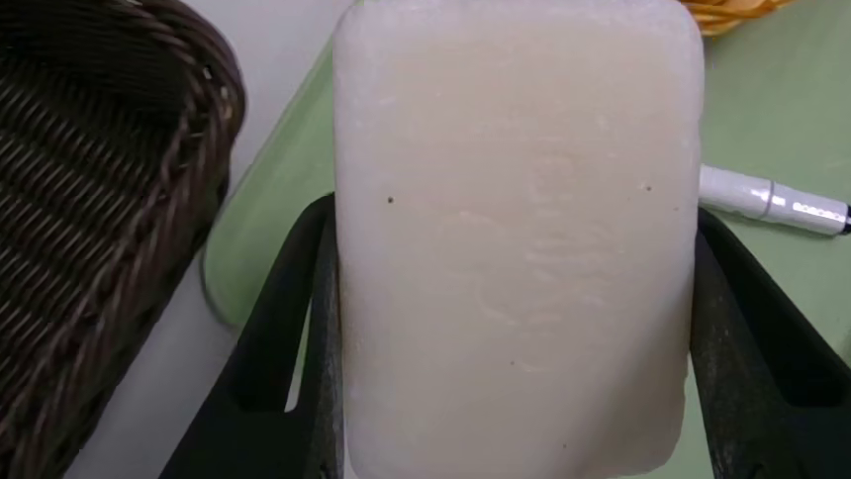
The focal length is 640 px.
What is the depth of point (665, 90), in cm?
10.7
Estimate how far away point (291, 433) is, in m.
0.080
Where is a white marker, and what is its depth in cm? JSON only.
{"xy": [751, 197], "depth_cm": 26.3}
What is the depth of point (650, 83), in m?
0.107
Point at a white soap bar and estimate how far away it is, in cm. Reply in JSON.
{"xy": [519, 95], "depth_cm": 10.7}
